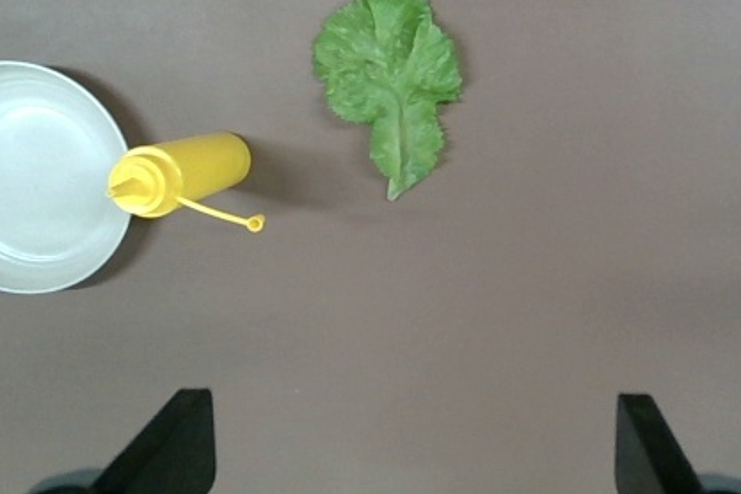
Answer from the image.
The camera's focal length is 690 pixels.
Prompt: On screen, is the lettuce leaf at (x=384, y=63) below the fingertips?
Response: No.

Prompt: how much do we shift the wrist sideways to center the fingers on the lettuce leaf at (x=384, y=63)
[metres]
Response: 0.052 m left to line up with the lettuce leaf at (x=384, y=63).

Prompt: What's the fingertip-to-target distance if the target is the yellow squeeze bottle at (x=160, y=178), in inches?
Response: 13.3 in from the fingertips.

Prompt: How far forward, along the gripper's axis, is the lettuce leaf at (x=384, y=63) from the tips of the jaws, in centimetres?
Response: Close to 41.0 cm.

